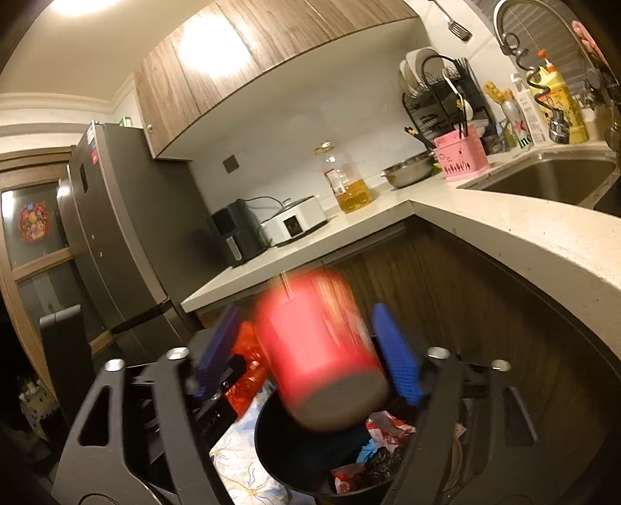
Could you figure out which of point (472, 176) and point (241, 225) is farther away?
Probably point (241, 225).
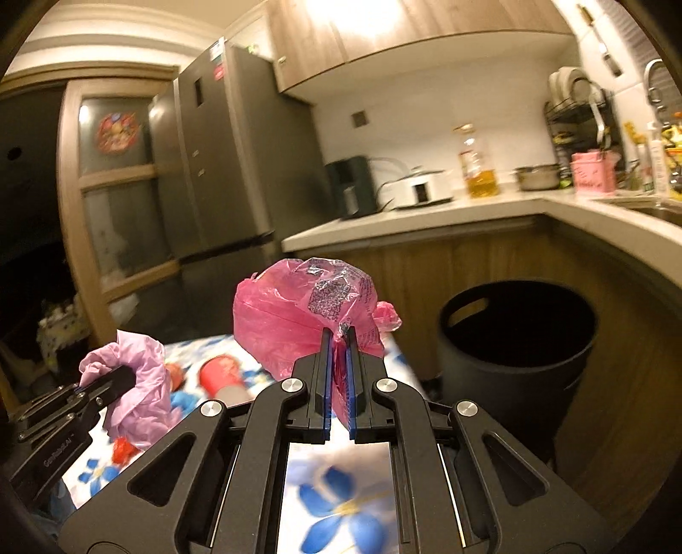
Could you figure out which of point (204, 159) and point (325, 207) is farther away?
Probably point (325, 207).
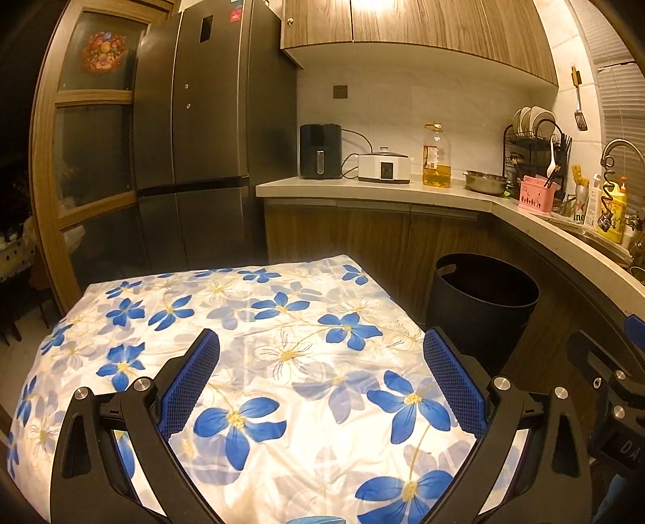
Could you figure out which of point (420, 116) and point (205, 279) is farther away?
Probably point (420, 116).
